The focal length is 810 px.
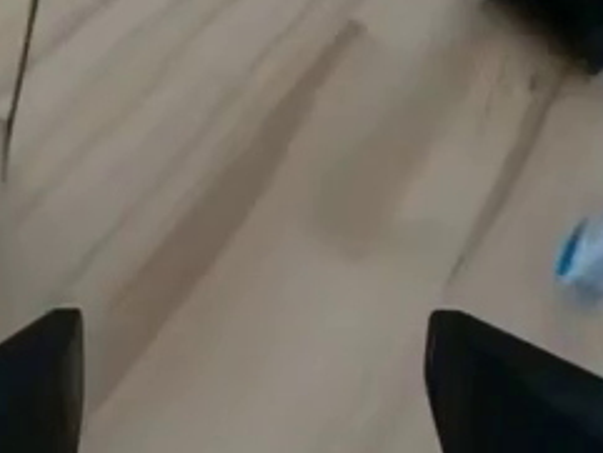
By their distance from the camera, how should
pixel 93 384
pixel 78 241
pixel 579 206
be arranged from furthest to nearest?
pixel 579 206, pixel 78 241, pixel 93 384

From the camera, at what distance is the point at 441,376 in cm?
10.6

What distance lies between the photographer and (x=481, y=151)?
1.761ft

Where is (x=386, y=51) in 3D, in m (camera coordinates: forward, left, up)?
(0.543, -0.054, 0.115)

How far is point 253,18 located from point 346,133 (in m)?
0.09

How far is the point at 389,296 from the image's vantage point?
1.509ft

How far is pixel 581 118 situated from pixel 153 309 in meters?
0.34

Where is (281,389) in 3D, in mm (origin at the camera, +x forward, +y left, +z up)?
(409, 11, -81)

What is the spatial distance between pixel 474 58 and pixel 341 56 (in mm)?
103

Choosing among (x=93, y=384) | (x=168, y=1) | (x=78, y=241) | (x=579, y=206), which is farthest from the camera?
(x=579, y=206)

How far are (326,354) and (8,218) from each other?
0.18 meters

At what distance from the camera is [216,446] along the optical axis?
383 millimetres

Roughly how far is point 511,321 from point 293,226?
5.48 inches

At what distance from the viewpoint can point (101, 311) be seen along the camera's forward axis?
38.8 centimetres

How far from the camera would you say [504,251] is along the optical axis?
1.663 feet

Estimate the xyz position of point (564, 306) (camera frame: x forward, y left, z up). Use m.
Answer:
(0.507, -0.154, -0.047)

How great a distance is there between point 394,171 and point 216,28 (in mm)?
139

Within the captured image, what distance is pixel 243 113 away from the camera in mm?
475

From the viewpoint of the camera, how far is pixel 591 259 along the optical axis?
49.0 cm

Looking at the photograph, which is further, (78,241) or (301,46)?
(301,46)

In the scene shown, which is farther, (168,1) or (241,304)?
(168,1)

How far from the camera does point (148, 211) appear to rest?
42.1 centimetres

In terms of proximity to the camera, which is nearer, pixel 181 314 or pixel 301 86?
pixel 181 314
